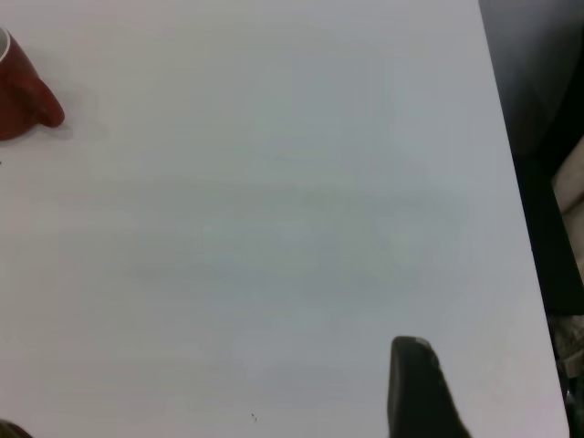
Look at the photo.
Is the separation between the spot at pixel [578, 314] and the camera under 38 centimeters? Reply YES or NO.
NO
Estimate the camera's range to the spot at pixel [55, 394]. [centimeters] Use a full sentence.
The spot at pixel [55, 394] sits 45.0 centimeters from the camera.
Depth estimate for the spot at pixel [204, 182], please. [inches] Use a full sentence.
The z-distance from the camera to the spot at pixel [204, 182] is 21.7 inches.
